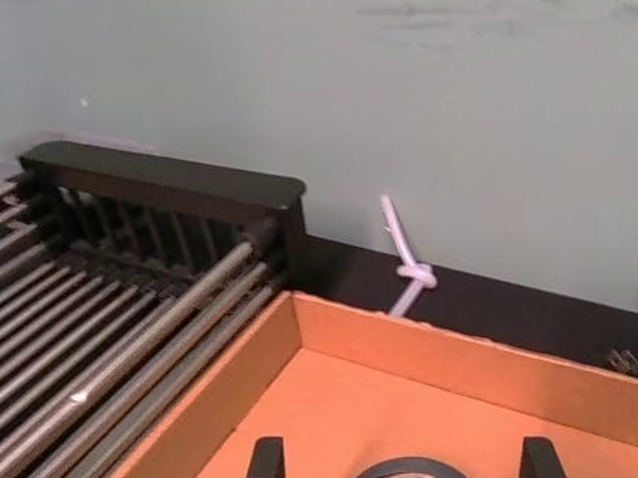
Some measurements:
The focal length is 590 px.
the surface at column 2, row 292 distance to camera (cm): 41.3
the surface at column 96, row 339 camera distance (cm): 35.7
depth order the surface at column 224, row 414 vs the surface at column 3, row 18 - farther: surface at column 3, row 18
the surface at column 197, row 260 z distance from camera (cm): 38.5
